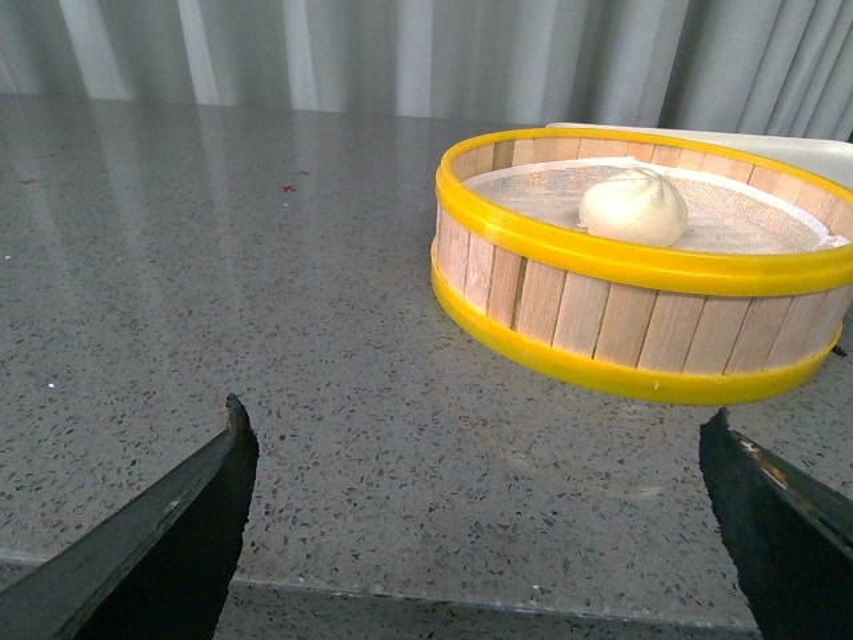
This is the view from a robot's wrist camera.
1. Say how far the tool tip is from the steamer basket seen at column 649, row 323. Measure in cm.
13.3 centimeters
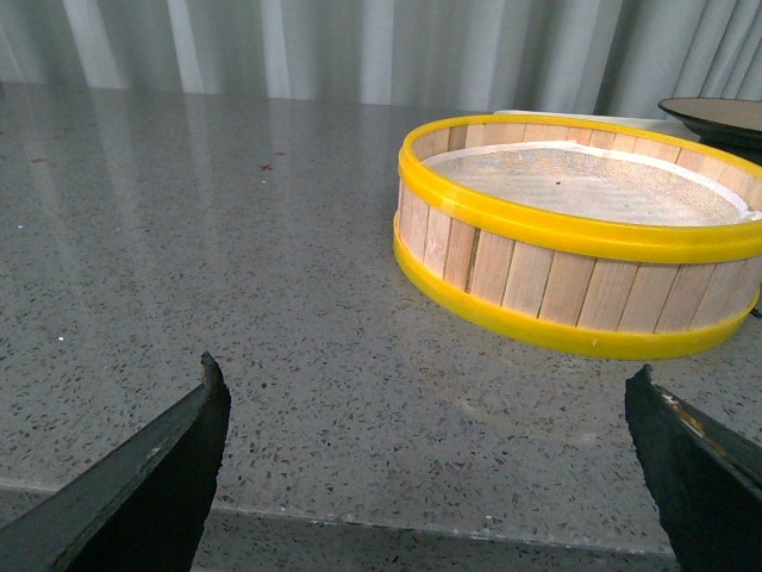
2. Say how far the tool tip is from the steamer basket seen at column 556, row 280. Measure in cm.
13.2 centimeters
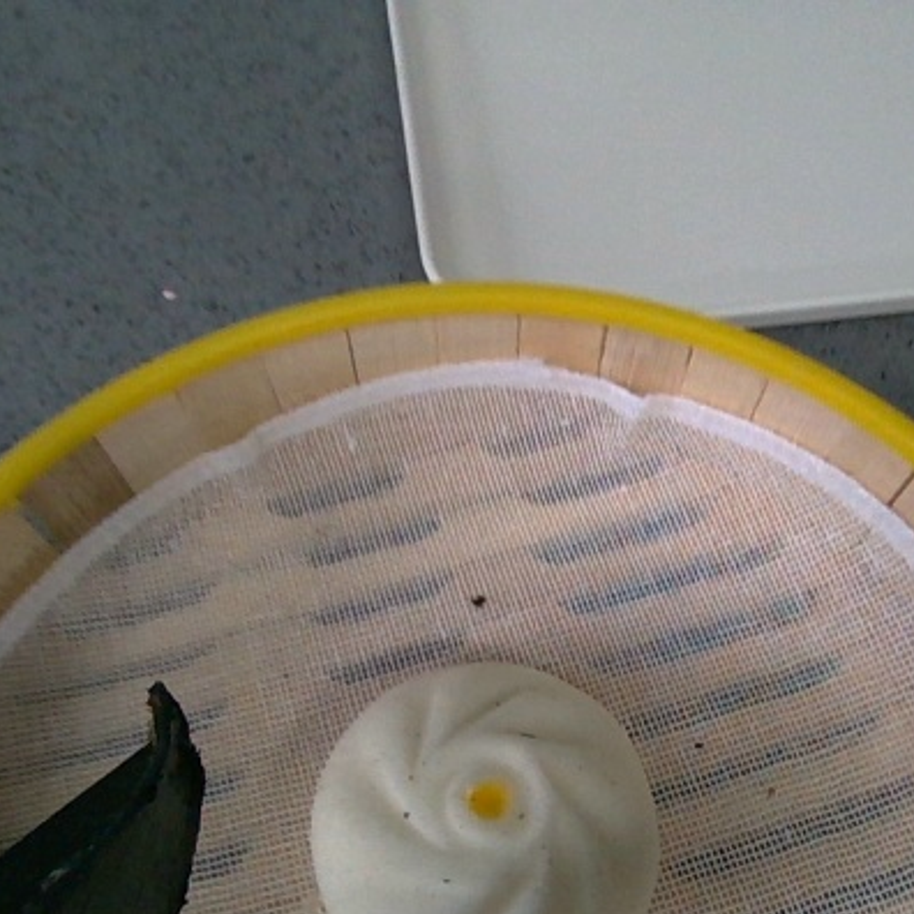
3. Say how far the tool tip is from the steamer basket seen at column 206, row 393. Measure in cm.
11.2 centimeters
